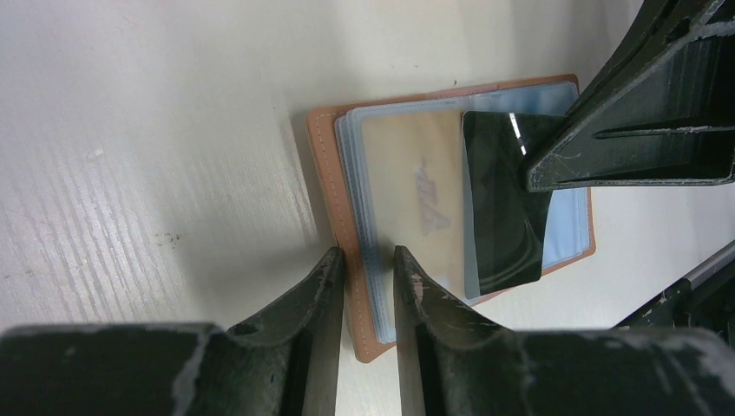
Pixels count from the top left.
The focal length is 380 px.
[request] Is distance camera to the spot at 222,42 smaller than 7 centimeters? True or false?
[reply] False.
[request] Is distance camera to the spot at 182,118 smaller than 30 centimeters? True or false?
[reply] True.
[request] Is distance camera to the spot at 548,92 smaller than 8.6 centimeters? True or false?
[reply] False.
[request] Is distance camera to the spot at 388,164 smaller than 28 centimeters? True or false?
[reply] True.
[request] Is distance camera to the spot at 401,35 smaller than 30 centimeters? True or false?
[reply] True.
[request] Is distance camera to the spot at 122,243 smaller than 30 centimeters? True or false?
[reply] True.
